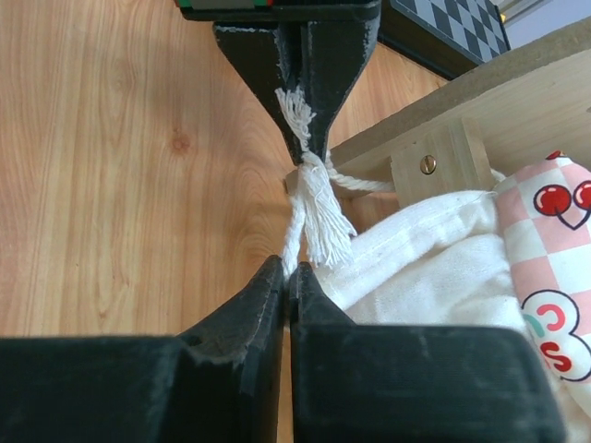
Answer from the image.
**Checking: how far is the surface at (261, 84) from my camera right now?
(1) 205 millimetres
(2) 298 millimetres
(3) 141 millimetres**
3

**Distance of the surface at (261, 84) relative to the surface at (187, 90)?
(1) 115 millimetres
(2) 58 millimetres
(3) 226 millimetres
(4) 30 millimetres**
1

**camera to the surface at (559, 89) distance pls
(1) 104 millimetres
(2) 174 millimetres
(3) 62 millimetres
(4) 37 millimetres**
2

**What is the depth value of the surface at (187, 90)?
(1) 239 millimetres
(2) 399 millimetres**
1

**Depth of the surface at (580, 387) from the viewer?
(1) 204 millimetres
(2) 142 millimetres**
2

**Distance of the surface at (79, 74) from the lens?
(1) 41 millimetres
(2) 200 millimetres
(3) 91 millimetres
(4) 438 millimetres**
2

